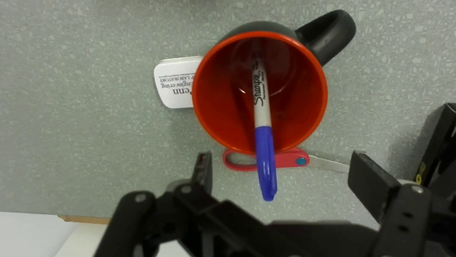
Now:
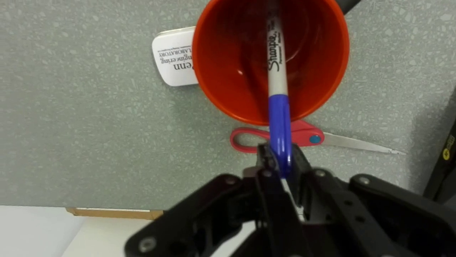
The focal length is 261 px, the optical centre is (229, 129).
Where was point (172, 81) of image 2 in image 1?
[171, 104]
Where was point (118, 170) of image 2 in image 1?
[114, 182]
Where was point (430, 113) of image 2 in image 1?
[404, 142]
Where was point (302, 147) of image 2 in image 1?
[289, 168]
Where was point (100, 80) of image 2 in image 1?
[103, 98]
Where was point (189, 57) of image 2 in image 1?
[188, 83]
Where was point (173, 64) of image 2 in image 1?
[172, 89]
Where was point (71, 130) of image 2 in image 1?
[71, 143]
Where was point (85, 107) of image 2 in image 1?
[86, 123]
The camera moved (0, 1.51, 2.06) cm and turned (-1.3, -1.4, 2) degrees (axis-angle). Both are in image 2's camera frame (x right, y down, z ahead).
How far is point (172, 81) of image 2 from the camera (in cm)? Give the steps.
Same point in image 1: (171, 104)
Lens distortion: small
Corrected for the turn = (171, 104) rotated by (1.3, 1.4, -2) degrees = (177, 100)
Disparity in y = 100 − 81 = 19 px
Pixels from centre = 100 − 129 = -29 px
Depth = (focal length × move down − pixels from centre × move ahead) ÷ disparity = (261 × 1.51 − (-29) × 2.06) ÷ 19 = (394.11 − (-59.74)) ÷ 19 = 453.85 ÷ 19 = 23.9 cm
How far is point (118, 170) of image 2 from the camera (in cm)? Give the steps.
Same point in image 1: (114, 182)
Lens distortion: small
Corrected for the turn = (114, 182) rotated by (1.3, 1.4, -2) degrees = (124, 179)
Disparity in y = 179 − 170 = 9 px, too small to triangulate
Depth ≈ 34.7 cm
